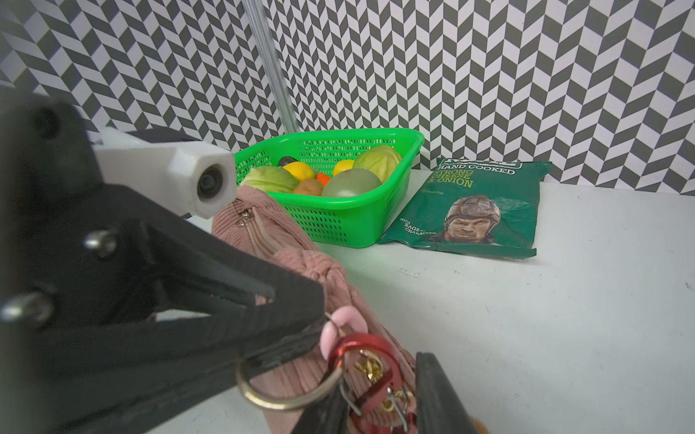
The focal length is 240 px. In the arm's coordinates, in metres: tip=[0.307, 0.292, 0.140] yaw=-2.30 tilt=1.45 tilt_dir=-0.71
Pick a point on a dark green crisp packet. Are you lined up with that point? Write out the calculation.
Dark green crisp packet: at (471, 211)
Going straight down, the gripper lands at: (374, 365)
Offset right in the image ≈ 0.128 m
Offset up in the image ≈ 0.231 m
Image right, in the arm's axes = (cos(yaw), sin(yaw)) = (cos(-2.30), sin(-2.30)) = (-0.666, -0.746)
Image up, in the arm's axes = (-sin(yaw), cos(yaw)) = (0.746, -0.666)
Move = offset right * image right + offset up * image up = 0.128 * (-0.666, -0.746) + 0.231 * (0.746, -0.666) = (0.087, -0.249) m
Target = tip + move = (0.307, 0.292) + (0.087, -0.249) = (0.394, 0.043) m
Distance to move = sqrt(0.087^2 + (-0.249)^2) = 0.264 m
Lined up (within 0.02 m)? 0.264 >= 0.02, so no
